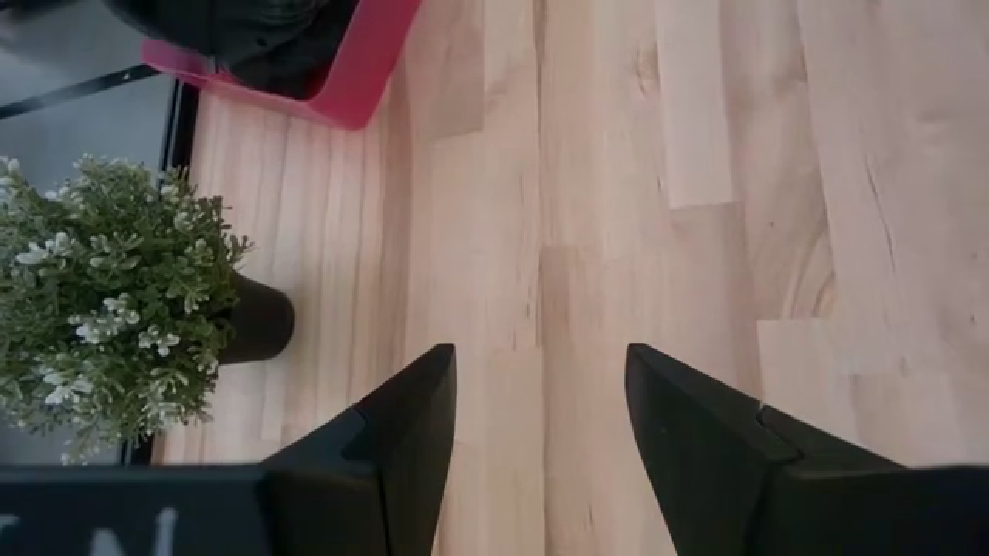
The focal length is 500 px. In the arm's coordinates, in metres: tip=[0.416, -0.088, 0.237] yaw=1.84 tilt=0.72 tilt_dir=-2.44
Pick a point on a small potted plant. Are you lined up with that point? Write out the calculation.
Small potted plant: pixel (132, 309)
Spot straight below the gripper: (644, 413)
Error right in the image: about -0.243 m
Error up in the image: about 0.051 m
Image right, in the arm's axes = (cos(yaw), sin(yaw)) = (cos(1.84), sin(1.84)) = (-0.266, 0.964)
Image up, in the arm's axes = (-sin(yaw), cos(yaw)) = (-0.964, -0.266)
Move = error right * image right + error up * image up = -0.243 * (-0.266, 0.964) + 0.051 * (-0.964, -0.266) = (0.015, -0.248) m
Goal = tip + move = (0.416, -0.088) + (0.015, -0.248) = (0.431, -0.336) m
Distance to move = sqrt(0.015^2 + (-0.248)^2) = 0.248 m
Lined up (within 0.02 m)? 0.248 >= 0.02, so no
